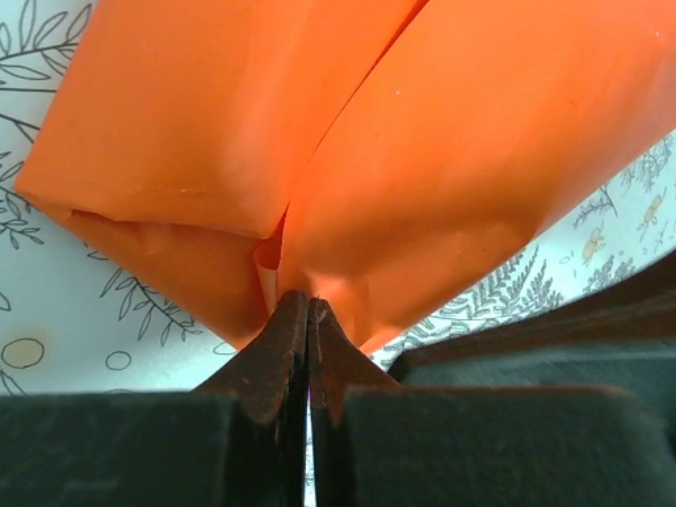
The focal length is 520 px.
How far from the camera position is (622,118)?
188mm

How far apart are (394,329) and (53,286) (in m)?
0.099

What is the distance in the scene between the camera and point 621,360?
0.122m

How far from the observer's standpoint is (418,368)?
0.122 meters

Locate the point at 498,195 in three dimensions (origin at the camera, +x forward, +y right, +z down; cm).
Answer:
(16.6, 5.0, -1.9)

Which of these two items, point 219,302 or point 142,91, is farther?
point 219,302

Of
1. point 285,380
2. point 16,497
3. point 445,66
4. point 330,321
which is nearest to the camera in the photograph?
point 16,497

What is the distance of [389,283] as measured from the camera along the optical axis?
159 mm

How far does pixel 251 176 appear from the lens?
0.118m

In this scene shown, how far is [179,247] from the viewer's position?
12.0 cm

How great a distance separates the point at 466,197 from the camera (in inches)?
6.31

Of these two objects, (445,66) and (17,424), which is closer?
(17,424)

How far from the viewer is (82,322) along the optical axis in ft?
0.385

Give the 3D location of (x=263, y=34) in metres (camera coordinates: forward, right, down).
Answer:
(0.108, -0.016, -0.047)

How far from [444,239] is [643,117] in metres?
0.096

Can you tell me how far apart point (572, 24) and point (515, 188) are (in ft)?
0.176

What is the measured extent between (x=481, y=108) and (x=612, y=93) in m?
0.059

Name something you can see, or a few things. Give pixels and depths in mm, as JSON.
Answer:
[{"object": "folded paper", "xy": [414, 149], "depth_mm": 146}]
